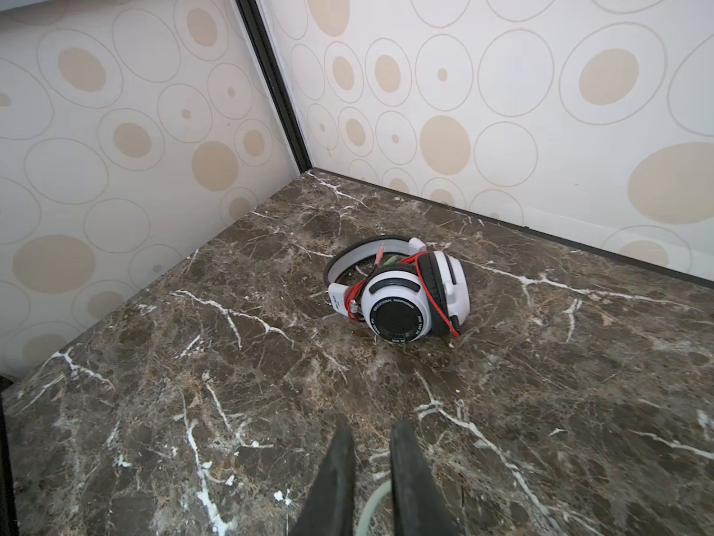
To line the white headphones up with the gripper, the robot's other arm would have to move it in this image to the left.
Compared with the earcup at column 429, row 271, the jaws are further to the left in the image.
